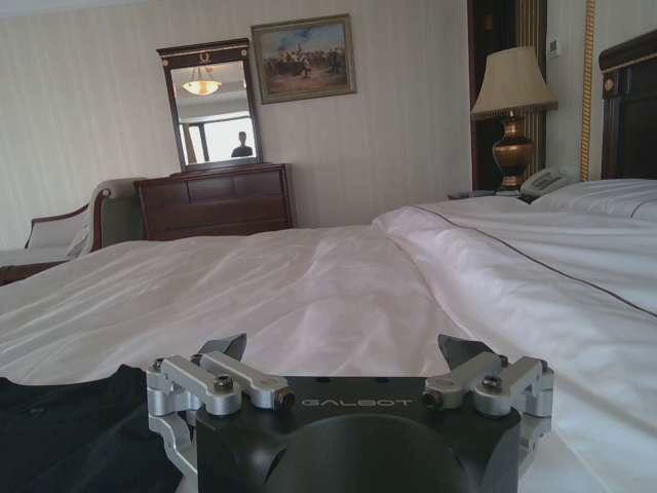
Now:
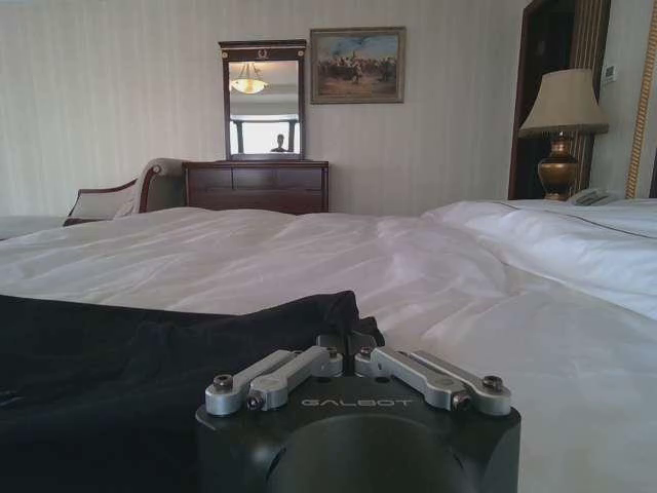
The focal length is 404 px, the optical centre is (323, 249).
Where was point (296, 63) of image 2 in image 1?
[240, 63]
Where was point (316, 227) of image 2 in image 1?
[248, 261]
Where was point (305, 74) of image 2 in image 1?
[252, 74]
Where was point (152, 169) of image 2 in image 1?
[101, 193]
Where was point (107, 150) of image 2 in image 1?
[56, 175]
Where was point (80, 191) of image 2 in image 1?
[33, 221]
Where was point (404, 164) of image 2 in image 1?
[365, 156]
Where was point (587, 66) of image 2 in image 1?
[531, 41]
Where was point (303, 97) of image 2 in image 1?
[253, 98]
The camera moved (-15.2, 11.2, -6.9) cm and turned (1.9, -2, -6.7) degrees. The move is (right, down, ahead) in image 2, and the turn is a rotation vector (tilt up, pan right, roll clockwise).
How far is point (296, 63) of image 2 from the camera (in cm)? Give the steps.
In image 1: (240, 63)
Lens distortion: small
Without the rotation = (240, 63) rotated by (-1.9, 2, 6.7) degrees = (277, 73)
Shift in x = 277 - 296 = -19 px
Pixels from centre = 277 - 323 = -46 px
Depth = (focal length · move right - pixels from centre · move ahead) / shift = (404 · (-15.2) - (-46) · (-6.9)) / (-19) = (-6140.8 - 317.4) / (-19) = -6458.2 / (-19) = 339.9 cm
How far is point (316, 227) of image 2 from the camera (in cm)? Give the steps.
In image 1: (248, 261)
Lens distortion: small
Without the rotation = (248, 261) rotated by (-1.9, 2, 6.7) degrees = (261, 266)
Shift in x = 261 - 316 = -55 px
Pixels from centre = 261 - 323 = -62 px
Depth = (focal length · move right - pixels from centre · move ahead) / shift = (404 · (-15.2) - (-62) · (-6.9)) / (-55) = (-6140.8 - 427.8) / (-55) = -6568.6 / (-55) = 119.4 cm
